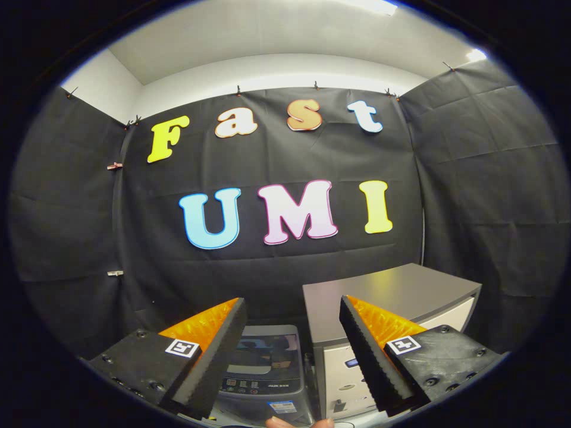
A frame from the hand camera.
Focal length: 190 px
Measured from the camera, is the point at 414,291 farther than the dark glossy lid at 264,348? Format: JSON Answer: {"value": false}
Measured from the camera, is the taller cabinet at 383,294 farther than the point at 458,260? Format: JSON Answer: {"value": false}
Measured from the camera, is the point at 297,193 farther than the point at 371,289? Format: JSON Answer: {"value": true}
